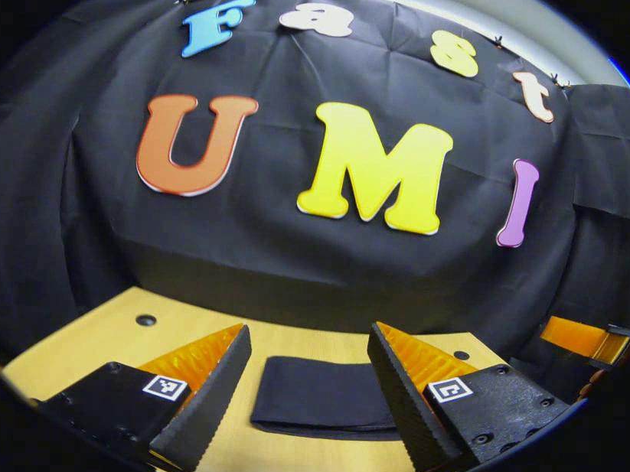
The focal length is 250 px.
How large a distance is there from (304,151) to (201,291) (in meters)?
0.427

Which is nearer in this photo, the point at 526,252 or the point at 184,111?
the point at 184,111

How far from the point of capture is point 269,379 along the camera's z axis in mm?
383

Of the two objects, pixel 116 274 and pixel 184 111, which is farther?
pixel 116 274

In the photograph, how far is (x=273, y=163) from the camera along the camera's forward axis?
0.475 metres

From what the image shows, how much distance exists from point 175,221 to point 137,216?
117mm

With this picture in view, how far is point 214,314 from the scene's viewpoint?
1.801ft

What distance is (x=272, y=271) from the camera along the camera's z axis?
0.509m

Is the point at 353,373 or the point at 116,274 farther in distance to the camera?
the point at 116,274

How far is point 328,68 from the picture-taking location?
44.1cm

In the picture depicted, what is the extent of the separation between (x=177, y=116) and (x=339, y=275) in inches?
22.24

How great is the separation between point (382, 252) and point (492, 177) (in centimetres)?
36.4

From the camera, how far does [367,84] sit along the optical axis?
0.452m

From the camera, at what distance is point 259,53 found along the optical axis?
0.435 meters

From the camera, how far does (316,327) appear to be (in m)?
0.567

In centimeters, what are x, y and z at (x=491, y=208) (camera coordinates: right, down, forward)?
(44.3, -7.7, 49.5)

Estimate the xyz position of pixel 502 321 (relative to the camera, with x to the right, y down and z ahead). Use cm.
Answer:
(62.2, 32.8, 59.0)
